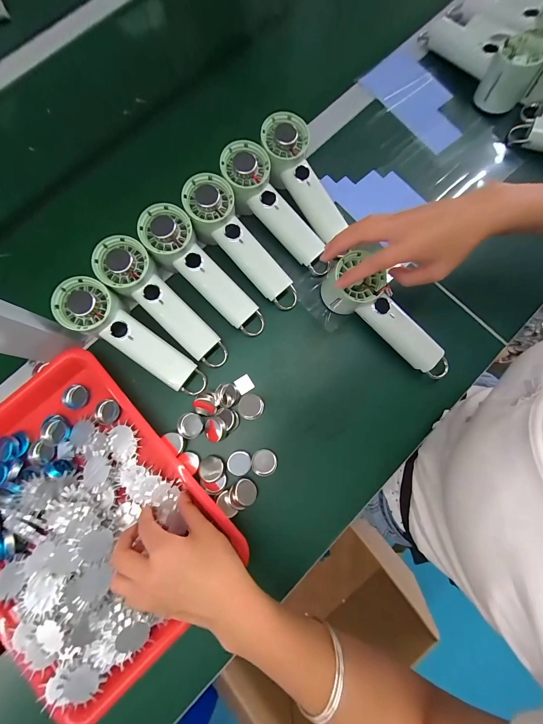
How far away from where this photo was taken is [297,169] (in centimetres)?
38.0

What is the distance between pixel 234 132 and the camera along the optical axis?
91.5cm

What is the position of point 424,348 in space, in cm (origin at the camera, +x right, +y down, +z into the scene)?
(19.7, -1.7, 35.7)

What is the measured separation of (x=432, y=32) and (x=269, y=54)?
0.320 metres

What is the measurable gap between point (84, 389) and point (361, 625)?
2.754 feet

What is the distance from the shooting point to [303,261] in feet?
1.251

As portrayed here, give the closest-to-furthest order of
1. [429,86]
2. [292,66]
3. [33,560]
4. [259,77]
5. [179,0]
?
1. [33,560]
2. [429,86]
3. [292,66]
4. [259,77]
5. [179,0]

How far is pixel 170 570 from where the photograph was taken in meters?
0.253

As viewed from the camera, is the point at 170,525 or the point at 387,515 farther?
the point at 387,515

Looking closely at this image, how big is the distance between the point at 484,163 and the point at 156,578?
71.0 cm

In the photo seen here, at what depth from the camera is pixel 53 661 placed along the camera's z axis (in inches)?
11.39

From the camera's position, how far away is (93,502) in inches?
12.34

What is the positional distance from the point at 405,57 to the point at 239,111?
0.543 metres

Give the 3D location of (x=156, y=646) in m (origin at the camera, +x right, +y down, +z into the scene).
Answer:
(-0.122, 0.303, 0.296)

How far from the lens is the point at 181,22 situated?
0.832 m

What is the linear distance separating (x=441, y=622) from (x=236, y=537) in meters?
0.706

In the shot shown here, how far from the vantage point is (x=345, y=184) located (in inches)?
16.69

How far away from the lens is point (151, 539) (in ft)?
0.899

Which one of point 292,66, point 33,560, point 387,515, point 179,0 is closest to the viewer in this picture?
point 33,560

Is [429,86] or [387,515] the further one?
[429,86]

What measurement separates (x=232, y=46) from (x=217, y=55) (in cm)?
11.7

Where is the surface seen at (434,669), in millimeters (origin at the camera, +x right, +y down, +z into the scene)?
(352, 664, 600)
